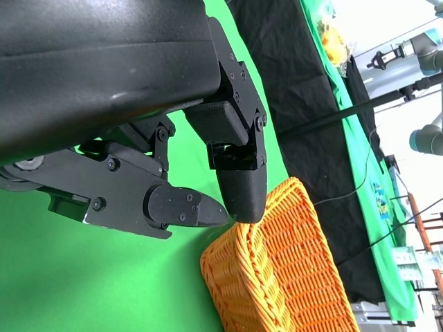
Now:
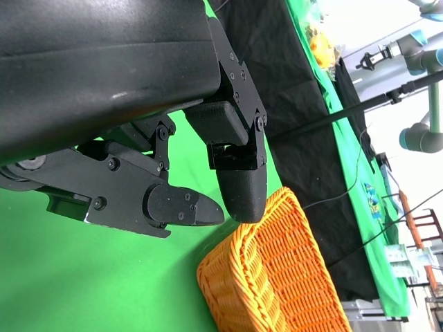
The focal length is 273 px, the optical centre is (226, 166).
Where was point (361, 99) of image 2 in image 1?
[372, 97]
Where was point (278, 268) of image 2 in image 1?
[284, 262]
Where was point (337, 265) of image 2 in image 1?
[343, 265]
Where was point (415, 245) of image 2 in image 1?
[424, 248]
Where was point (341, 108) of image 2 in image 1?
[351, 104]
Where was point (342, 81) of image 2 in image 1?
[353, 79]
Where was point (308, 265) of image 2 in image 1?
[315, 259]
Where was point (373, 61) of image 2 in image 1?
[385, 60]
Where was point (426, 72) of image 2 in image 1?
[440, 71]
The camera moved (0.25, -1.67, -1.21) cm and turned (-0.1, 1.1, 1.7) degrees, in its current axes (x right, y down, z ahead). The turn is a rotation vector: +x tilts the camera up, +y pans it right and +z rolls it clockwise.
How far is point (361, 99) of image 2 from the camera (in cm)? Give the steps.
Same point in image 1: (372, 97)
Lens distortion: small
With the camera's turn undone = (372, 97) rotated by (0.1, -1.1, -1.7) degrees = (363, 93)
Disparity in y = 93 - 99 = -6 px, too small to triangulate
Depth by eye ≈ 153.4 cm
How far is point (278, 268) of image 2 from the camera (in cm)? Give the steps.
Same point in image 1: (284, 262)
Lens distortion: small
With the camera's turn undone = (284, 262) rotated by (0.1, -1.1, -1.7) degrees = (281, 259)
Disparity in y = 259 - 268 = -9 px, too small to triangulate
Depth by eye ≈ 39.8 cm
